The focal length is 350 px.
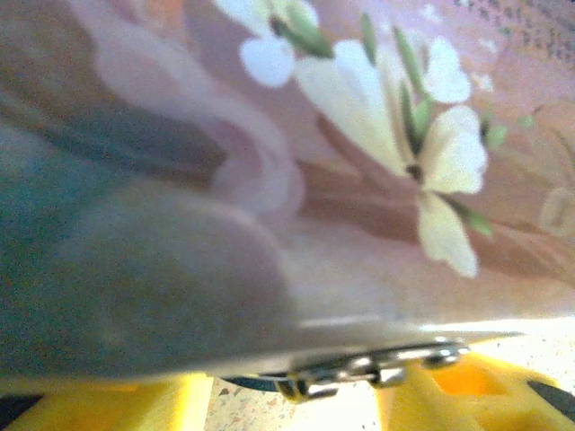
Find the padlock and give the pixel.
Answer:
[373,367]

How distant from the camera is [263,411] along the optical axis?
0.10 m

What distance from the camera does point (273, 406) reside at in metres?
0.11

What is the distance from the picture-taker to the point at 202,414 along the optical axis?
0.268 feet

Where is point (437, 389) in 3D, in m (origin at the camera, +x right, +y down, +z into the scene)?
(0.026, 0.030, 0.060)

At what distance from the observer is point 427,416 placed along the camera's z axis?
0.06m

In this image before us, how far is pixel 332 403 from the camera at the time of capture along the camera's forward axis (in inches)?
4.56

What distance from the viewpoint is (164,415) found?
5.8 cm

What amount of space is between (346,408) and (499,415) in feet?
0.23

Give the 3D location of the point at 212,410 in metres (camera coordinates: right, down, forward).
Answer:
(-0.021, 0.055, 0.098)

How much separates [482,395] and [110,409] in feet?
0.20

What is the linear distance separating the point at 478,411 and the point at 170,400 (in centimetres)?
5.2

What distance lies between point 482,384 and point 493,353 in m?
0.12

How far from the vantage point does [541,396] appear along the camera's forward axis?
0.191 feet

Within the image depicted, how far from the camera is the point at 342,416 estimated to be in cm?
11.6
